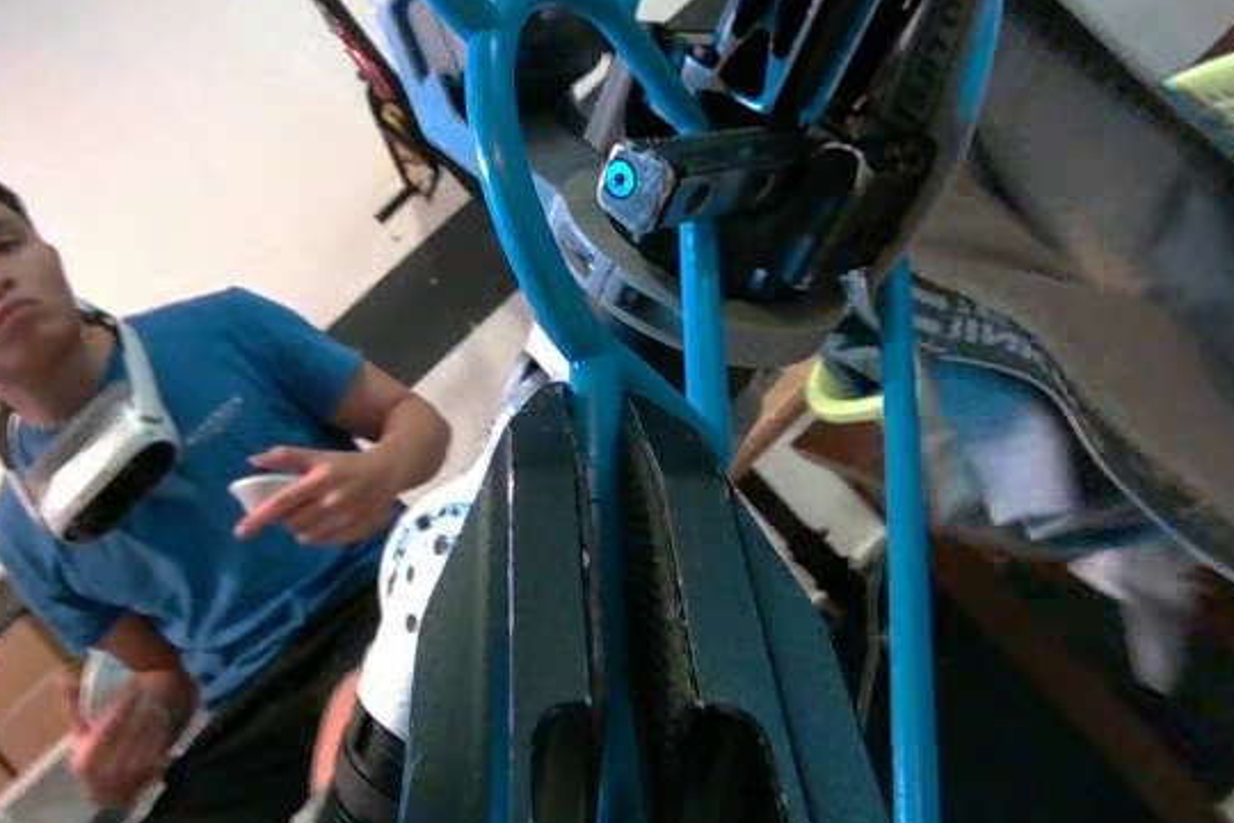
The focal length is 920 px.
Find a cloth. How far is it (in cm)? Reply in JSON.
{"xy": [252, 380], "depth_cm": 104.6}
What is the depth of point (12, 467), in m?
1.022
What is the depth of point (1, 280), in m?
0.921
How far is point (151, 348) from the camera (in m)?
1.030
